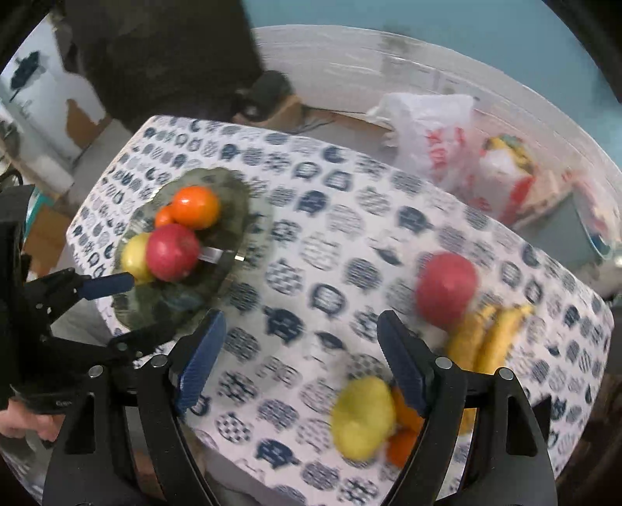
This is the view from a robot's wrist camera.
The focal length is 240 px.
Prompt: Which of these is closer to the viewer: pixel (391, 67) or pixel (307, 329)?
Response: Pixel (307, 329)

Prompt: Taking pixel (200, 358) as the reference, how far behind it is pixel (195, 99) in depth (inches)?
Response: 22.2 in

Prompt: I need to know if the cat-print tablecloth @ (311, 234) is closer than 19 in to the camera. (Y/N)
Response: Y

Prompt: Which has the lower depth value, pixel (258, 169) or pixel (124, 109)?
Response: Pixel (258, 169)

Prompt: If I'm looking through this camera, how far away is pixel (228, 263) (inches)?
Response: 11.4 in

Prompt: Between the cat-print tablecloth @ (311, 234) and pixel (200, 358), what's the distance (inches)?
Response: 7.9 in

